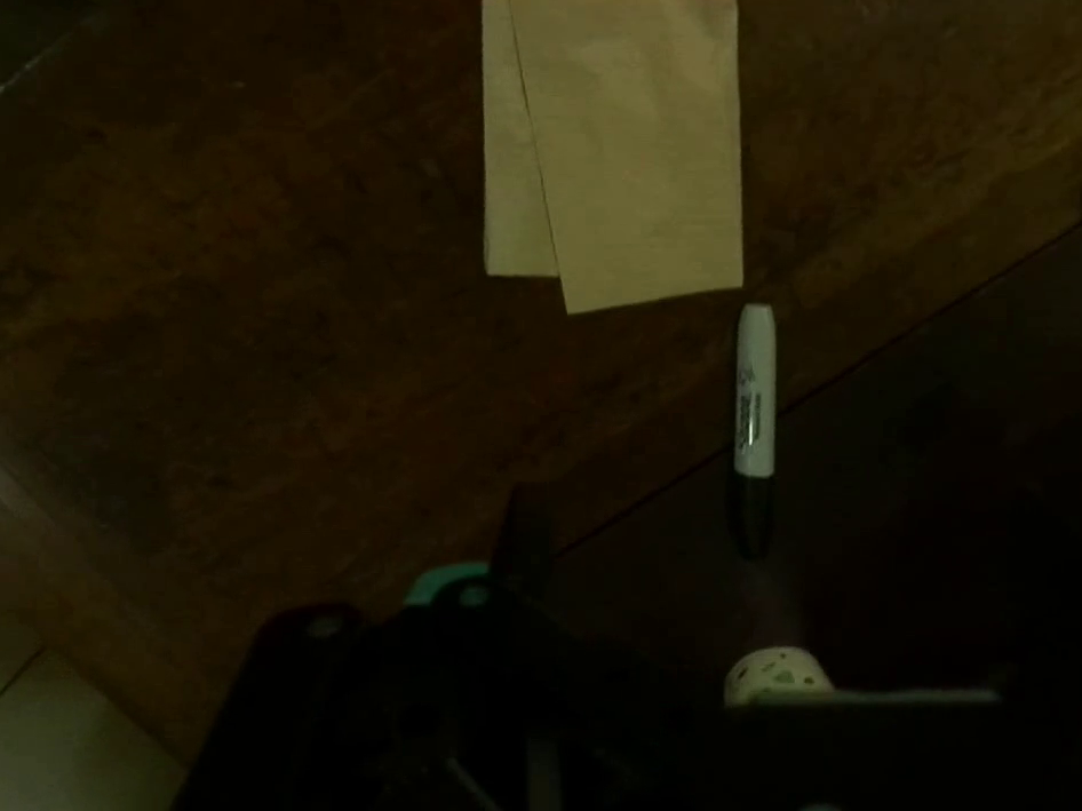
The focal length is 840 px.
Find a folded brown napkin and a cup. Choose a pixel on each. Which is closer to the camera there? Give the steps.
Folded brown napkin: at (634, 149), depth: about 37.9 cm
Cup: at (781, 669), depth: about 46.4 cm
Compare the depths: 37.9 < 46.4
Closer to the camera: folded brown napkin
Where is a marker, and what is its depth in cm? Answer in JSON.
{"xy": [755, 392], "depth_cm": 41.6}
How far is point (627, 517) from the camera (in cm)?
44.4
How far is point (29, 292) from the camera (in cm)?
39.1
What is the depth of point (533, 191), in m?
0.38
